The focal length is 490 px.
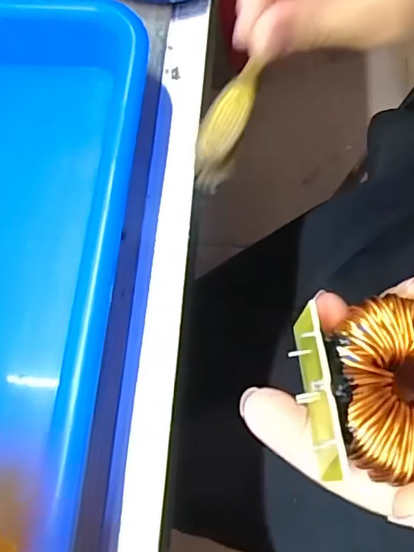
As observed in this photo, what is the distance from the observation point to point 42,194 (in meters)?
0.255

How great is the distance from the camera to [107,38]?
218 mm

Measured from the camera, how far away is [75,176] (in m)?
0.254

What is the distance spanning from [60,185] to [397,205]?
0.200m

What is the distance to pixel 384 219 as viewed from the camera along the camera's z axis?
0.304 m

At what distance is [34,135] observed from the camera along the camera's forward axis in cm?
24.6

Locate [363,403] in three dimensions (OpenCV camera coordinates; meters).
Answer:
(0.047, 0.036, 0.148)

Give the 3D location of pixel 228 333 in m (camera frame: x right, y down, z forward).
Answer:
(0.020, 0.039, 0.392)

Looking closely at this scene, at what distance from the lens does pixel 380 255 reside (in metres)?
0.304

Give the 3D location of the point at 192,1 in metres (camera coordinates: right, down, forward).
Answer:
(-0.008, -0.139, 0.229)

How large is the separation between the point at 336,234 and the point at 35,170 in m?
0.190

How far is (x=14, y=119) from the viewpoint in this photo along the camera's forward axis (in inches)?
9.52

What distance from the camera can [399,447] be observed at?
14.6cm

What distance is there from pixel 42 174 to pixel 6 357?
0.085 meters

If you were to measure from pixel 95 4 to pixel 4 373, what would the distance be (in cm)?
16.8

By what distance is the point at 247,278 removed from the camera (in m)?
0.402
